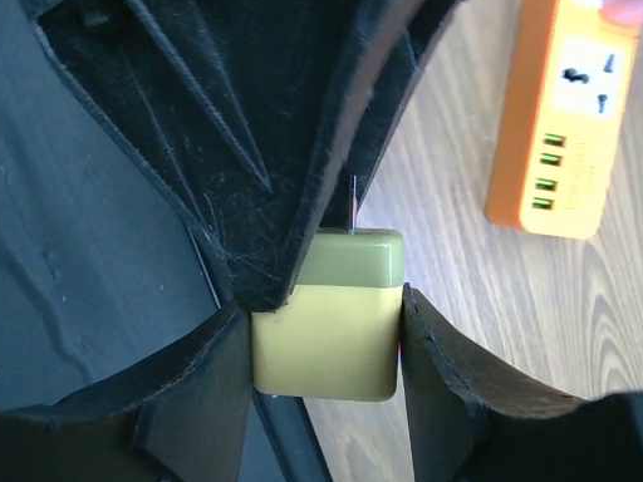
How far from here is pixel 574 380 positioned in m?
0.30

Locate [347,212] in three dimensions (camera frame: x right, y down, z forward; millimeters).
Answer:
(7, -8, 139)

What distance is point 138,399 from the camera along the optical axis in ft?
0.24

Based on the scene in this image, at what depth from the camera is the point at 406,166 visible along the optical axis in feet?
0.81

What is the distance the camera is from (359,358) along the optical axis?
125 millimetres

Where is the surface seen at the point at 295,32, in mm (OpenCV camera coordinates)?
(-4, -35, 82)

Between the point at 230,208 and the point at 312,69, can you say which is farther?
the point at 230,208

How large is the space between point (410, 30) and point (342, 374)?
3.34 inches

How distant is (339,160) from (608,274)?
260 millimetres

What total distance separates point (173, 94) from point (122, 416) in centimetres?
6.3

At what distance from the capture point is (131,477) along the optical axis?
0.06 meters

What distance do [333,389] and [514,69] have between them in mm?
197

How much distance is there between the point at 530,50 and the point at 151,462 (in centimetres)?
24.2

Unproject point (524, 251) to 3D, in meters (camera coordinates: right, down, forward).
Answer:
(0.114, 0.006, 0.272)

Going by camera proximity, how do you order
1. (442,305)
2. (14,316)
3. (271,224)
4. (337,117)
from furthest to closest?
(442,305)
(14,316)
(271,224)
(337,117)

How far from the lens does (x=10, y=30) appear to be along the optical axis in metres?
0.20

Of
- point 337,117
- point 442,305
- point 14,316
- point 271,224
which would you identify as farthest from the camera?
point 442,305

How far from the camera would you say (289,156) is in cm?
9.5

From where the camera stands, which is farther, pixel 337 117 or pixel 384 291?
pixel 384 291

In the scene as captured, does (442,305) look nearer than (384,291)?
No

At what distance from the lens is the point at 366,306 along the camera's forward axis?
0.12 m

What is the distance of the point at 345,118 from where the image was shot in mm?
83

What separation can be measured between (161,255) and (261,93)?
0.15 meters
